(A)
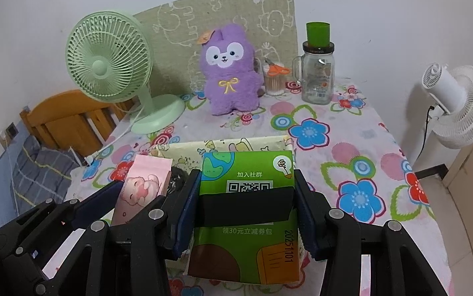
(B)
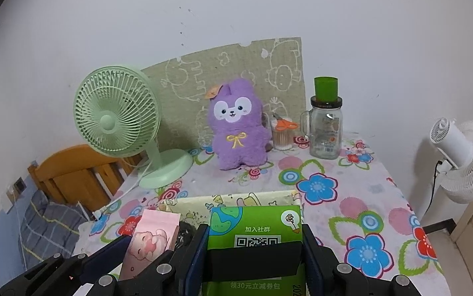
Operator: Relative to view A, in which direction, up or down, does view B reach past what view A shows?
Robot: up
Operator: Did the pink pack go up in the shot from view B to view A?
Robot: yes
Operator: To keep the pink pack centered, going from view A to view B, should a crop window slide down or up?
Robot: down
